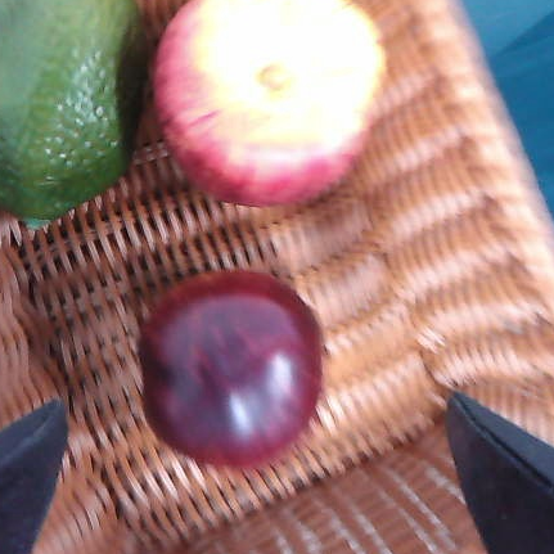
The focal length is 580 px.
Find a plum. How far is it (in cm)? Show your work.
Pixel: (230, 366)
Opposite edges: (231, 271), (231, 465)
Span in pixels = 465 - 271 = 194 px
True span ≈ 5.5 cm
Distance from the camera = focal length × true span / span in pixels = 580 × 5.5 / 194 = 16.4 cm
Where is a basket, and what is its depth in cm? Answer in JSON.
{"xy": [378, 351], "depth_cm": 22.7}
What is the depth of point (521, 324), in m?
0.19
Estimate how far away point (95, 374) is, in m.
0.21
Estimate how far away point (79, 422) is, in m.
0.21
